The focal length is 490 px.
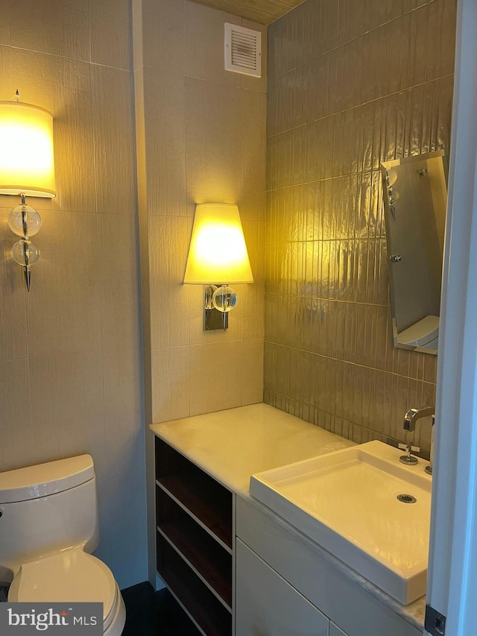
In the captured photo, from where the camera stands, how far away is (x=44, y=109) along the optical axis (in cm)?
167

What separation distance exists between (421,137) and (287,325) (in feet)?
3.04

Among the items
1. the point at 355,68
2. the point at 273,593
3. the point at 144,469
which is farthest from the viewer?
the point at 144,469

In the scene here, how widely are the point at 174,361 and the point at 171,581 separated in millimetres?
884

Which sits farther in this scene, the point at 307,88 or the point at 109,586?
the point at 307,88

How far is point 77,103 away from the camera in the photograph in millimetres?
1823

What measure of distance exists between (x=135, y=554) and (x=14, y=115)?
1.78 m

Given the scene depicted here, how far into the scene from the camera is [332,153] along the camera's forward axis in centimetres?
184

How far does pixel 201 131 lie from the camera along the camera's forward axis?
2.01 m

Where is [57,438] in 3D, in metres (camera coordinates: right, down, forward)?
(-0.70, 0.46, 1.91)

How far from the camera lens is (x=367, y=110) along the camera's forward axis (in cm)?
169

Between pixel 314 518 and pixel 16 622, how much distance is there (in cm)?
100

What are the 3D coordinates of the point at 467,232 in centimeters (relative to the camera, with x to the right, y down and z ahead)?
(29, -11, 62)

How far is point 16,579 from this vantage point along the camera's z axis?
1606mm

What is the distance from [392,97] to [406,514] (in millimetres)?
1267

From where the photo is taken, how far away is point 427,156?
4.86 ft

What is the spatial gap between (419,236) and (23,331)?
1399mm

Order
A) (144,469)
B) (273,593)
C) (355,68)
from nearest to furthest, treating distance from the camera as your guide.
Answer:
(273,593) → (355,68) → (144,469)

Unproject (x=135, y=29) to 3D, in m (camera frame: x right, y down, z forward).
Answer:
(-0.39, -1.09, 1.87)

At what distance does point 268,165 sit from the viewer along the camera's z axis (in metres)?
2.19

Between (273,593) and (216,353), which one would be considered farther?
(216,353)

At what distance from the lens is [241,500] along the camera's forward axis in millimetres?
1481

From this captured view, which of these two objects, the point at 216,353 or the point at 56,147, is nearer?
the point at 56,147
